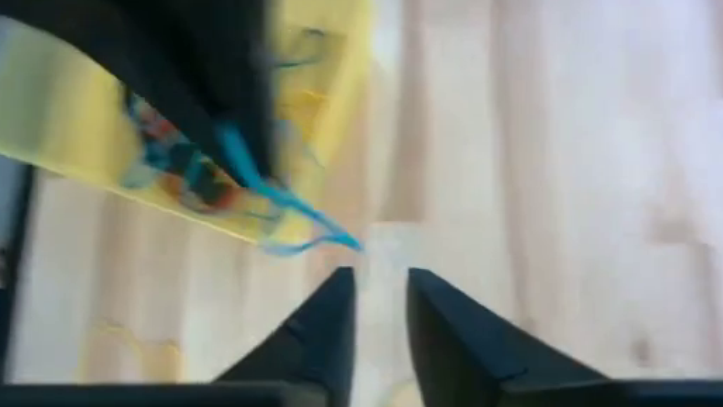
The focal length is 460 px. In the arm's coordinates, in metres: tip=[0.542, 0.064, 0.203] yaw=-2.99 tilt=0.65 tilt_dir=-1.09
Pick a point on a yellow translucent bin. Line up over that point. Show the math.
Yellow translucent bin: pixel (48, 119)
Where the gripper would land: (434, 319)
Error right in the picture ≈ -0.312 m
Error up in the picture ≈ 0.163 m
Picture right, in the arm's axes = (cos(yaw), sin(yaw)) = (cos(-2.99), sin(-2.99)) = (-0.989, -0.151)
Picture up, in the arm's axes = (-sin(yaw), cos(yaw)) = (0.151, -0.989)
Move = error right × picture right + error up × picture up = -0.312 × (-0.989, -0.151) + 0.163 × (0.151, -0.989) = (0.333, -0.114) m
Goal = tip + move = (0.542, 0.064) + (0.333, -0.114) = (0.875, -0.050) m
Distance to move = √(0.333² + (-0.114)²) = 0.352 m
Lined up before moving (within 0.02 m)? 0.352 ≥ 0.02, so no
